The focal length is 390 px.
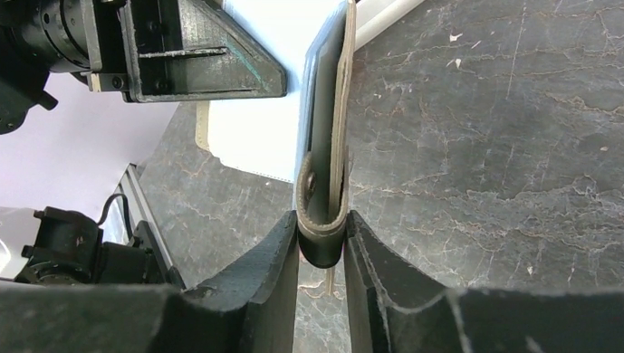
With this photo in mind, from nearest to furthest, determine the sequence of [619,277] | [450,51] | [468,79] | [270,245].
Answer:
[270,245] → [619,277] → [468,79] → [450,51]

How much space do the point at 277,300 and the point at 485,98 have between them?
23.7 centimetres

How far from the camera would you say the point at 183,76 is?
0.21 meters

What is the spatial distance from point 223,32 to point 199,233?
1.112 ft

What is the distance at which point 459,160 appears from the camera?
0.26m

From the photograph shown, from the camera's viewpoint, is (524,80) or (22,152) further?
(22,152)

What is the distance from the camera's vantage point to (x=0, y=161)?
672 millimetres

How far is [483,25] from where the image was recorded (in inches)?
11.22

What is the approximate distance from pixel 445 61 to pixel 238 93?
0.596 feet

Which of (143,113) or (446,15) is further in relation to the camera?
(143,113)

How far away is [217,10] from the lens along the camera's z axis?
19.4 centimetres

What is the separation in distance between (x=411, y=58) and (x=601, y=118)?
0.16 m

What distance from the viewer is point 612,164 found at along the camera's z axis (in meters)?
0.20

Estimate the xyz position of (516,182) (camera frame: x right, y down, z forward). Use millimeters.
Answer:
(123, 4, 229)

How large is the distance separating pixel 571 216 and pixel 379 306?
190mm

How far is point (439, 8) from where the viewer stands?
322 mm

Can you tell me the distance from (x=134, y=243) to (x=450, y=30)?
0.51m

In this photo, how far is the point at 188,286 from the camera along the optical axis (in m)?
0.46

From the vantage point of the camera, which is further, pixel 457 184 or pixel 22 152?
pixel 22 152

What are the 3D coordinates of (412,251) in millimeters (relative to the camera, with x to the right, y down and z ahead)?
(68, 51, 264)

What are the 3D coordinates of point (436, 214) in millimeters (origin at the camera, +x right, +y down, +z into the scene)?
(84, 25, 261)

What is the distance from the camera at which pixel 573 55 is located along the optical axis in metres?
0.23

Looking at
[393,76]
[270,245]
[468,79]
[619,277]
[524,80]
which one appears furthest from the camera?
[393,76]
